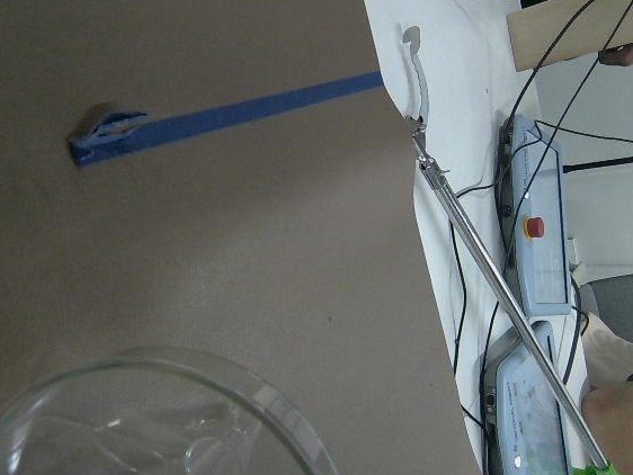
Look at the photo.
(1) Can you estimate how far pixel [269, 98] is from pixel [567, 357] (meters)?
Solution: That's roughly 0.87 m.
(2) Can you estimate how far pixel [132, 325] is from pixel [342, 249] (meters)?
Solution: That's roughly 0.14 m.
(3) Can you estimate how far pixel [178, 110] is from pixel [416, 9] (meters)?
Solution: That's roughly 0.47 m.
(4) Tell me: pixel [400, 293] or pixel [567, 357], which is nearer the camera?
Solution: It's pixel [400, 293].
